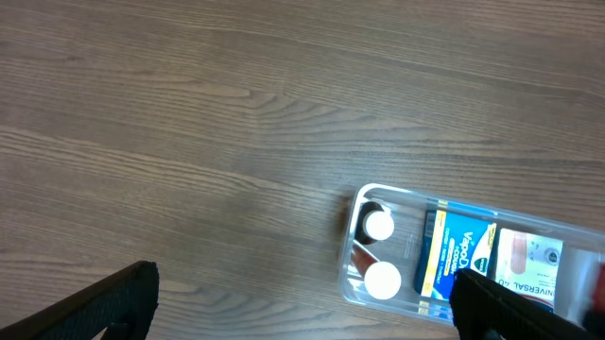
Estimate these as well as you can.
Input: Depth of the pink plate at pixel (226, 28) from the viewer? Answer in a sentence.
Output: This image doesn't seem to have a pink plate in it.
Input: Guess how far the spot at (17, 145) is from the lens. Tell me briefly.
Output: 42.6 cm or so.
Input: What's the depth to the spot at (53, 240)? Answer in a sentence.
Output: It's about 41.3 cm away.
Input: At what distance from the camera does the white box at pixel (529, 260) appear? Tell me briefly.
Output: Roughly 38.8 cm.
